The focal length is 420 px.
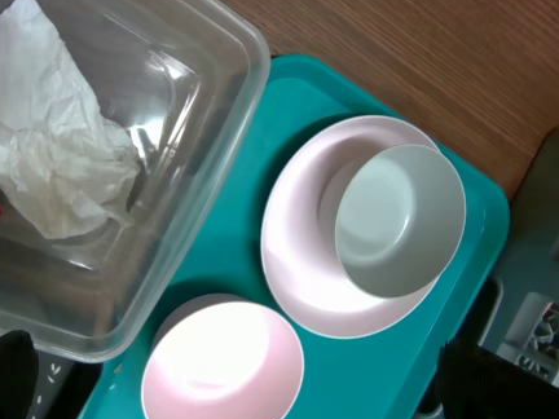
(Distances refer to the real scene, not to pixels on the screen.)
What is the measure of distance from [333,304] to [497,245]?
179 mm

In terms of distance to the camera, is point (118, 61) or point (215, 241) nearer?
point (118, 61)

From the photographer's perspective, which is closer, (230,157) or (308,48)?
(230,157)

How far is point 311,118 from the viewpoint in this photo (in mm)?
335

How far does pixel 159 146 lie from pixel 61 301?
0.127m

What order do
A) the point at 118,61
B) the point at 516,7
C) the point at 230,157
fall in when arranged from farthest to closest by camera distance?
the point at 516,7 > the point at 118,61 > the point at 230,157

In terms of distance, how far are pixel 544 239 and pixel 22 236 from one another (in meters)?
0.439

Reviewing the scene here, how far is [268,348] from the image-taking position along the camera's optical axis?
33.1cm

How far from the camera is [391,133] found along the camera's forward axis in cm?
34.6

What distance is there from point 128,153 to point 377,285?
221 mm

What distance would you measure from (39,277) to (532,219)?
1.428ft

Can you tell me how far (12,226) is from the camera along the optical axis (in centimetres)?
25.9

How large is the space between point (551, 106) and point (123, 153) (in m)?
0.419

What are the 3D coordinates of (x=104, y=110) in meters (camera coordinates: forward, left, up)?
(0.271, 0.118, 0.066)

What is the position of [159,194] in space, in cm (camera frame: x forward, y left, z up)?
(29.6, 8.7, 1.1)

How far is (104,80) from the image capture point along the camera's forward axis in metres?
0.267

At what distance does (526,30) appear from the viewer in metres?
0.410

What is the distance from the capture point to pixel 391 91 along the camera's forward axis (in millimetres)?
364

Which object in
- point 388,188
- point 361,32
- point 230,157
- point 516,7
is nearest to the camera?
point 230,157

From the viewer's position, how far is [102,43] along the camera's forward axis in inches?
10.31

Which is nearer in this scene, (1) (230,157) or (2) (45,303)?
(1) (230,157)

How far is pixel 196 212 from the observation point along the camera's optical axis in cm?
21.0

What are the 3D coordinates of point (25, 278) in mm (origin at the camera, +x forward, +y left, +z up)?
(267, 171, -47)
